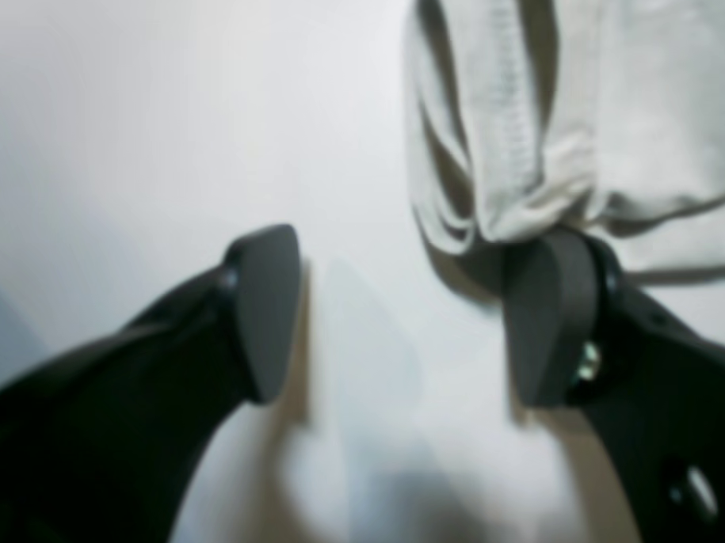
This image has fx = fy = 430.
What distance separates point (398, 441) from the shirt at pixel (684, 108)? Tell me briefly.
The distance separating point (398, 441) and the shirt at pixel (684, 108) is roughly 11.3 cm.

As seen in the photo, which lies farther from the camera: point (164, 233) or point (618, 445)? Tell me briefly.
Seen from the camera, of point (164, 233) and point (618, 445) the further one is point (164, 233).

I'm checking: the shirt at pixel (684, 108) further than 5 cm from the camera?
Yes

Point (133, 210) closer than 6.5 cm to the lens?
No

